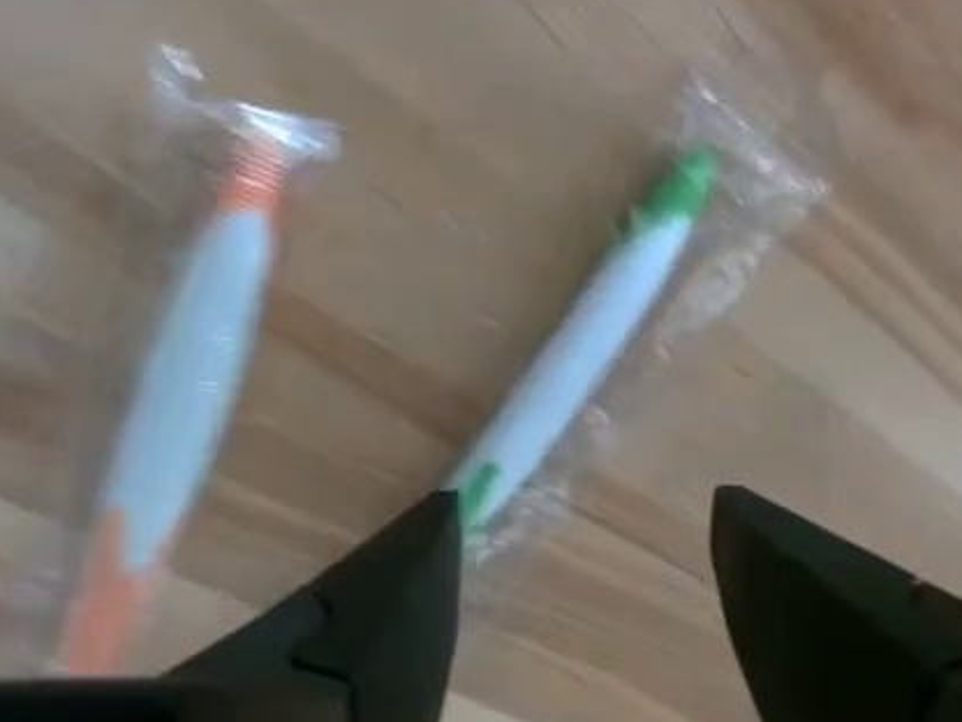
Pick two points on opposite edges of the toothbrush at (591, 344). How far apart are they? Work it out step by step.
Physical span ≈ 1.1 cm
Opposite edges: (562, 324), (614, 360)
Span in pixels = √((614 - 562)² + (360 - 324)²) = 63 px
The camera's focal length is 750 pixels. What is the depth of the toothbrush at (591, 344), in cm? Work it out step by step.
Distance from the camera = focal length × physical span / span in pixels = 750 × 1.1 / 63 = 13.1 cm
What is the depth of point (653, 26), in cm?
11.4
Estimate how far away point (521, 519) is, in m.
0.14
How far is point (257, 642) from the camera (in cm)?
6.2
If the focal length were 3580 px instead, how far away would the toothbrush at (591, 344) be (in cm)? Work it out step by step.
Distance from the camera = focal length × physical span / span in pixels = 3580 × 1.1 / 63 = 62.5 cm
